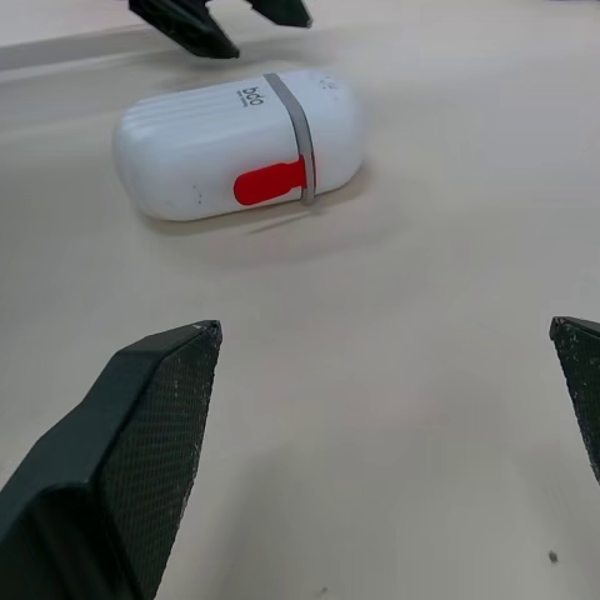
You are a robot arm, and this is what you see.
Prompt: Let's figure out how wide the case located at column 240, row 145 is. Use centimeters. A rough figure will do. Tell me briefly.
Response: Maybe 6 centimetres.

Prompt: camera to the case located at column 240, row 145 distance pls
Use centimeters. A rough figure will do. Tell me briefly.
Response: Somewhere near 20 centimetres.

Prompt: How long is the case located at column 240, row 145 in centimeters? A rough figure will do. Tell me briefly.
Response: Roughly 11 centimetres at its longest.

